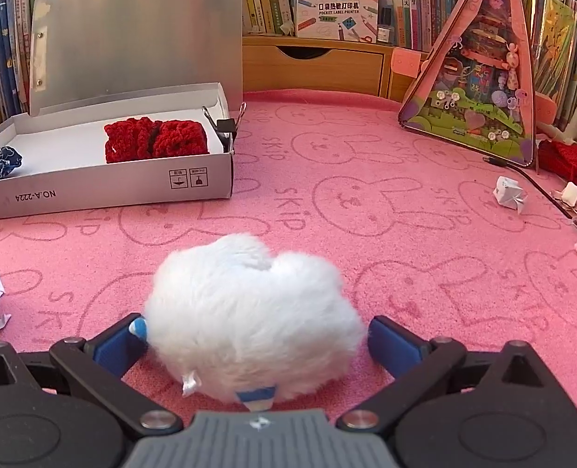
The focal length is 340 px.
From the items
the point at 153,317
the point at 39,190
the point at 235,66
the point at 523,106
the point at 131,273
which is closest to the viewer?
the point at 153,317

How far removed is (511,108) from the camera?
1.097 feet

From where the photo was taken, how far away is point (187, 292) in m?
0.112

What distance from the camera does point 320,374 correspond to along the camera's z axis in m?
0.112

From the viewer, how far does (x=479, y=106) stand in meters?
0.353

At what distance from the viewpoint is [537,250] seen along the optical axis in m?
0.223

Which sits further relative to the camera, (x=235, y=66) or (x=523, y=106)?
(x=235, y=66)

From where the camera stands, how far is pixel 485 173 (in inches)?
12.82

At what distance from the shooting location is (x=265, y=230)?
0.222 meters

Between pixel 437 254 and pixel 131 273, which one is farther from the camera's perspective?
pixel 437 254

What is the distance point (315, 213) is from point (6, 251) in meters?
0.223

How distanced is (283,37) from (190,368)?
45.4 centimetres

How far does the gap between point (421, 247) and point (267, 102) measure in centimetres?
32.9

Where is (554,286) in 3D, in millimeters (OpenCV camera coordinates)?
(191, 37, 192)

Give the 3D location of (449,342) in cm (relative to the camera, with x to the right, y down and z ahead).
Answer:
(4.7, 3.1, 8.9)

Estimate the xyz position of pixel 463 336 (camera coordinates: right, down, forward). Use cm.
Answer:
(9.3, 5.3, 16.1)

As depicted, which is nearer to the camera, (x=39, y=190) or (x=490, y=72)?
(x=39, y=190)

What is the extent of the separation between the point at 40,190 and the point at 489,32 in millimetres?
473

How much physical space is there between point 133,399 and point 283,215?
186 millimetres

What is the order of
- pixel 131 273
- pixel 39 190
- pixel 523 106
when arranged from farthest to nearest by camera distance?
1. pixel 523 106
2. pixel 39 190
3. pixel 131 273

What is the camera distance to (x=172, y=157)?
0.719 ft

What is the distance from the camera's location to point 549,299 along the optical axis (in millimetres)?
182

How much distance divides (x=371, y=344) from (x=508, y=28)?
1.265 ft
